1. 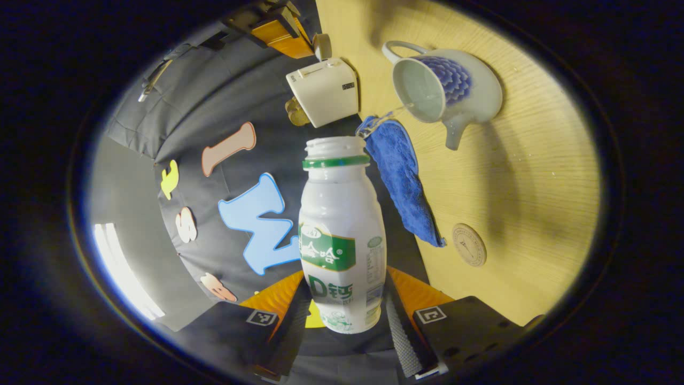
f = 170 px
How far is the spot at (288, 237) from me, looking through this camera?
~58.1 centimetres
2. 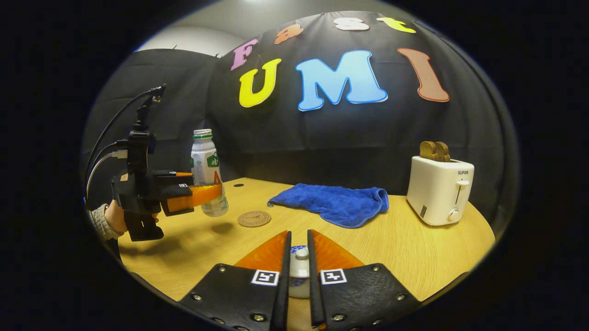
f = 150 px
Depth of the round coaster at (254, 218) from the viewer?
~35.7 centimetres
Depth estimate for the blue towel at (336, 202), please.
~39.0 centimetres
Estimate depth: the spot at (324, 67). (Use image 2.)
~47.0 centimetres
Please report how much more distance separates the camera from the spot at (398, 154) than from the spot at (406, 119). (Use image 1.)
~8.1 centimetres
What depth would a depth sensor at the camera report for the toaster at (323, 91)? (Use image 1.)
~36.1 centimetres
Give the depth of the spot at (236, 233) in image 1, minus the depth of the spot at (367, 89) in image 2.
17.5 centimetres
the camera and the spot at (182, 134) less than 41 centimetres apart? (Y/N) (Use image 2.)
N
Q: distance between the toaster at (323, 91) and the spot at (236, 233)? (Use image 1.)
~65.9 centimetres
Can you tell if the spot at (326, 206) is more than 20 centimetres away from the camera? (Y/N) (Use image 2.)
Y
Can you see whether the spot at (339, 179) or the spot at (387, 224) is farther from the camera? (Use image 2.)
the spot at (339, 179)
